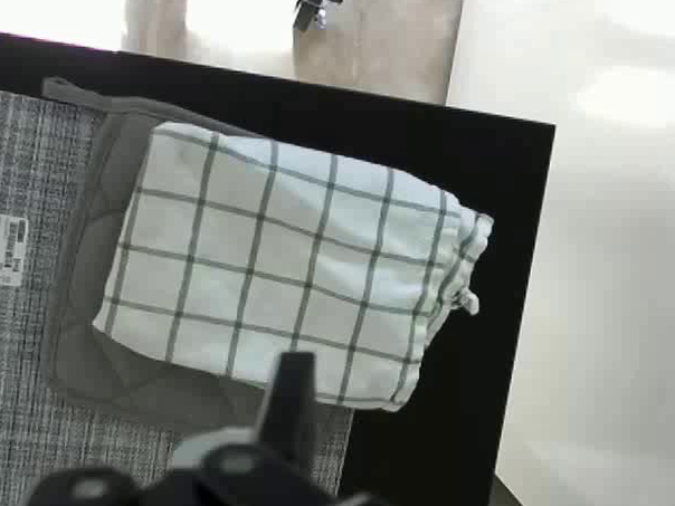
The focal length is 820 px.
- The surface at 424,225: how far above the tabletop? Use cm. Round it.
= 3
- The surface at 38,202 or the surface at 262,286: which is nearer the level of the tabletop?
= surface at 38,202
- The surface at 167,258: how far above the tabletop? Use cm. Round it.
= 4
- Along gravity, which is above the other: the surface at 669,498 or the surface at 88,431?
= surface at 669,498
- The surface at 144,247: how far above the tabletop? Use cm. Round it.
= 4
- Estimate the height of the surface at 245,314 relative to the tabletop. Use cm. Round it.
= 3
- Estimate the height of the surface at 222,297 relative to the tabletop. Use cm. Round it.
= 3
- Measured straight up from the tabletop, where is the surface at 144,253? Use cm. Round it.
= 4
